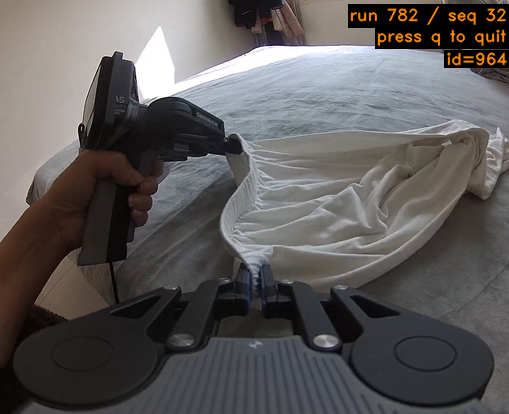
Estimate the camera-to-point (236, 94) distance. around 25.4 inches
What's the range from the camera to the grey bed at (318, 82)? around 23.2 inches
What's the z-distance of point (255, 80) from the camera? around 29.4 inches
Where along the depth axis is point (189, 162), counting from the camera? around 14.6 inches
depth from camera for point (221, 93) around 28.2 inches
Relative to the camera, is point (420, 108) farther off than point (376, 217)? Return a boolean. true
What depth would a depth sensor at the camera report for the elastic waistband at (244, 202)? around 7.8 inches
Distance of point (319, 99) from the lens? around 18.8 inches
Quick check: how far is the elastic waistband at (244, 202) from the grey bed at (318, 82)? around 21.4 inches
